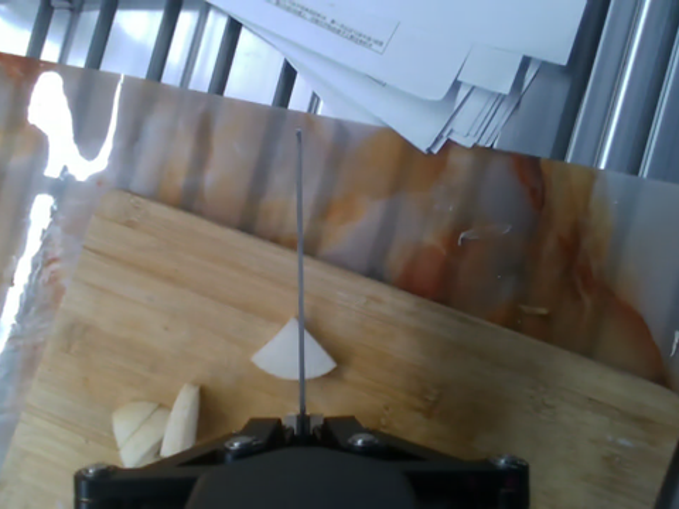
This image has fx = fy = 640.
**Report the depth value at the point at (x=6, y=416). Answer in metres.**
0.380 m.

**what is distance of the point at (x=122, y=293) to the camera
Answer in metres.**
I'd estimate 0.358 m.

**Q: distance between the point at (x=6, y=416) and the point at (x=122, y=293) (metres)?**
Roughly 0.110 m.

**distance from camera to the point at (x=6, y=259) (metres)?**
0.384 m from the camera.

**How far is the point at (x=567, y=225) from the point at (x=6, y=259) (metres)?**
I get 0.329 m.

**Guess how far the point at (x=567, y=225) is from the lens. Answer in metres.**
About 0.353 m.

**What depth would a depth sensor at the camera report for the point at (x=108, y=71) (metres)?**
Somewhere near 0.383 m.

